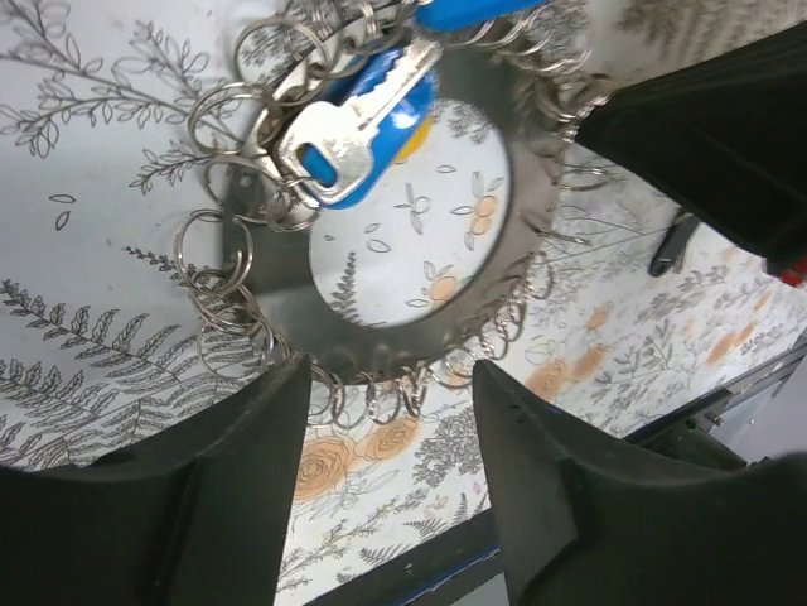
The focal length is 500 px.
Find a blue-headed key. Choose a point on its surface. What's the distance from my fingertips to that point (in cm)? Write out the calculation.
Where the fingertips would meet: at (389, 367), depth ≈ 14.9 cm
Blue-headed key: at (343, 145), depth ≈ 13.3 cm
Forward = object depth − fingertip depth = 13.3 − 14.9 = -1.6 cm
Right of the fingertips ≈ -1.2 cm
Down from the fingertips ≈ -6.1 cm
Straight-line distance = √(forward² + right² + down²) = √((-1.6)² + (-1.2)² + (-6.1)²) = 6.4 cm
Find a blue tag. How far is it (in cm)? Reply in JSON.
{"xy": [396, 129], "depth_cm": 13.9}
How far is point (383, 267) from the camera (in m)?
0.18
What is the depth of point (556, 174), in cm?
20.4
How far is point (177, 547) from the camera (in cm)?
6.2
